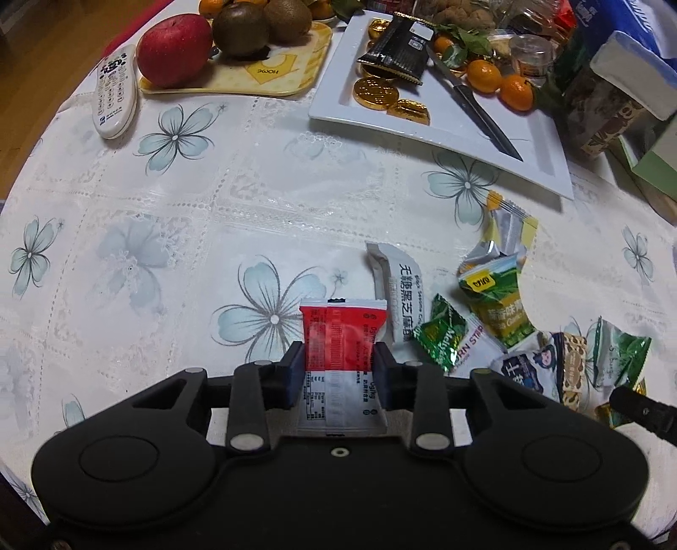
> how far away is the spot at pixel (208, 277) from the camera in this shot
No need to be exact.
20 cm.
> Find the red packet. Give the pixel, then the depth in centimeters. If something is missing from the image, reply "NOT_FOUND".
(339, 356), 15 cm
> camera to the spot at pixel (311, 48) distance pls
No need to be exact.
28 cm.
